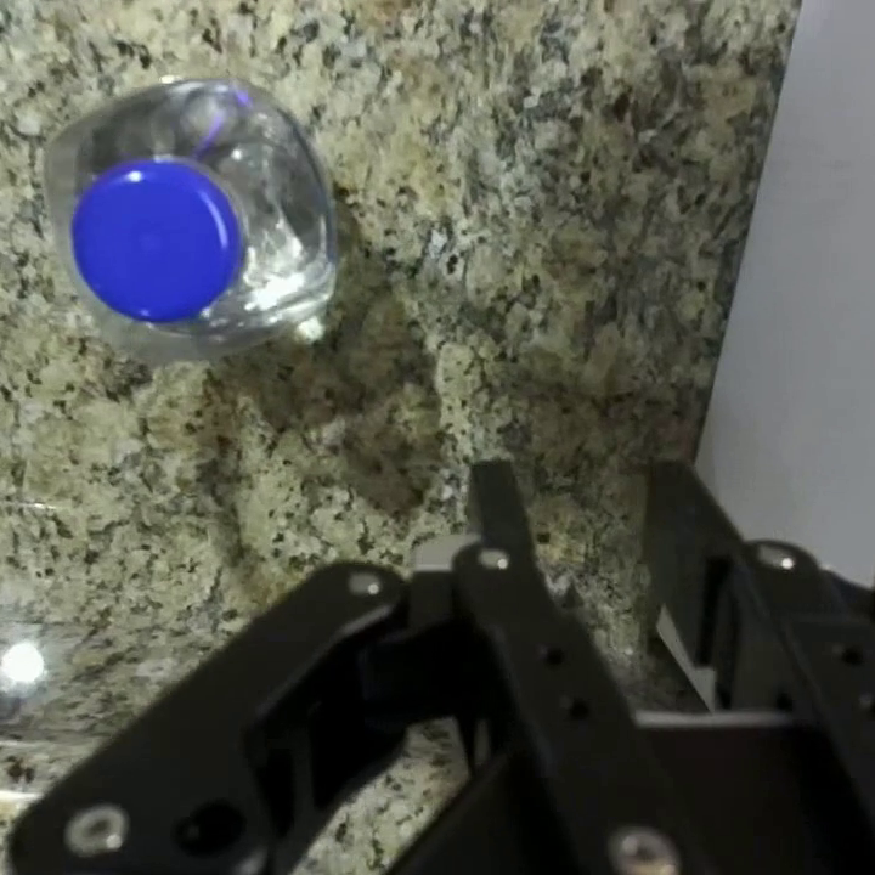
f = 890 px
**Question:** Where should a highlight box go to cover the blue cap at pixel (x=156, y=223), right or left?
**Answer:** Left

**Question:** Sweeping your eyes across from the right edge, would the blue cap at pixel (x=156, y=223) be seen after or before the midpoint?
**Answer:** After

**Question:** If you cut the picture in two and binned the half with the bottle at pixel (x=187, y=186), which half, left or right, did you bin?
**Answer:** Left

